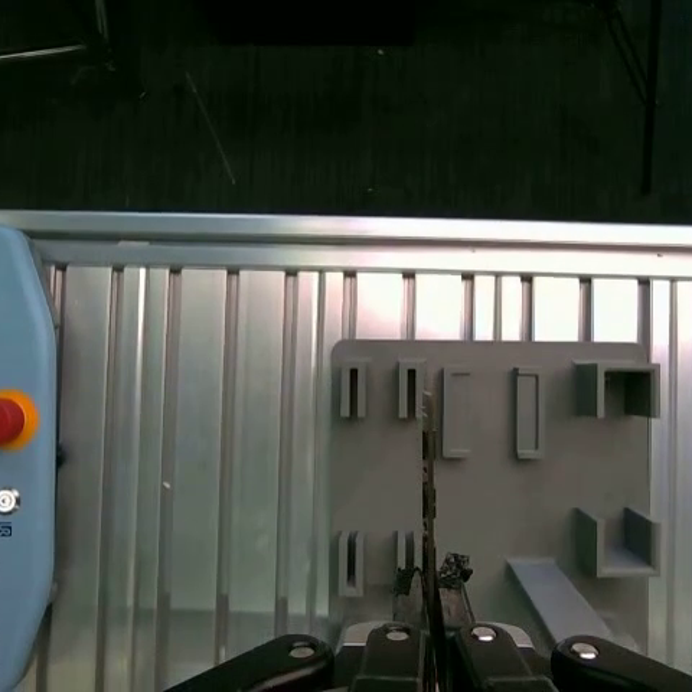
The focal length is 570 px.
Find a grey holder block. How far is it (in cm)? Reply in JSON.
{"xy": [611, 388], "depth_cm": 37.4}
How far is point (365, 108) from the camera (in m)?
1.18
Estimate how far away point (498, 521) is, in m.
0.37
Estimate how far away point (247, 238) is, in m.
0.39
